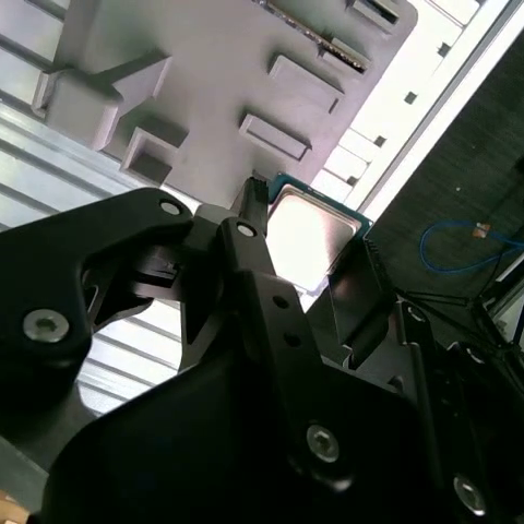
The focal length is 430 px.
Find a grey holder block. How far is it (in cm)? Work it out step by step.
Pixel: (288, 73)
Endpoints: (273, 64), (336, 104)
Apparent span = sqrt((336 - 273)**2 + (104 - 64)**2) = 75 px
True span ~ 5.5 cm
Depth = focal length * true span / apparent span = 430 * 5.5 / 75 = 31.5 cm
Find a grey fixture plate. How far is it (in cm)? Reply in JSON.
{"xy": [225, 44], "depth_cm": 31.2}
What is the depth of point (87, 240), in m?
0.084
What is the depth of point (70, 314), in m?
0.068
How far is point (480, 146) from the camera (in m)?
1.211
